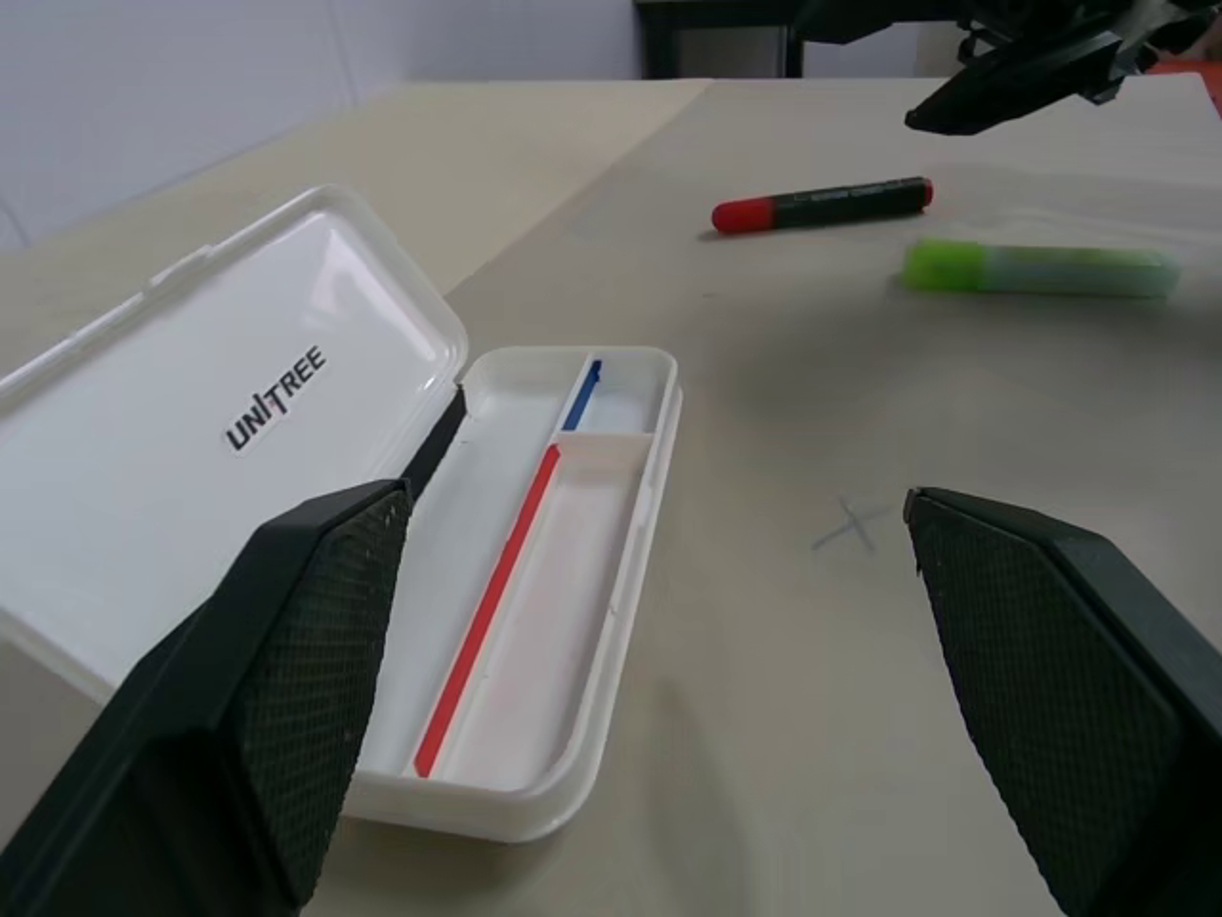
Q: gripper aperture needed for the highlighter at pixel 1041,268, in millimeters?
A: Approximately 22 millimeters.
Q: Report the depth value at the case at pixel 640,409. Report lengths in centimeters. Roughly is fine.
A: It's roughly 29 centimeters from the lens.
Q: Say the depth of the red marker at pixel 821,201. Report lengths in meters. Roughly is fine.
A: 0.43 meters.
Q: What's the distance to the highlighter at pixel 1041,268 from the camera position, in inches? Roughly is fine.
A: Estimated at 13 inches.
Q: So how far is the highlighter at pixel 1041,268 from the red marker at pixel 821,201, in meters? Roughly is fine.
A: Roughly 0.13 meters.
